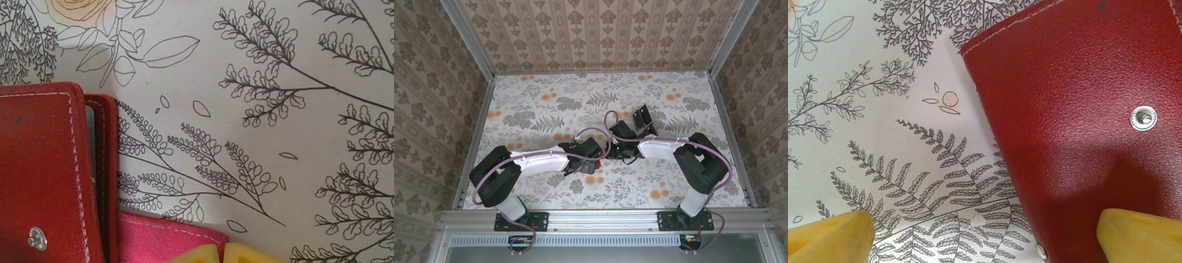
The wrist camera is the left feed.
(1) Along the gripper's pointing direction, would the card holder at [19, 185] lie beyond a 7 cm advance?
Options: Yes | No
Solution: No
(2) Test item: indicate whether the card holder at [19, 185] is located left or right of the gripper.
Options: left | right
Solution: left
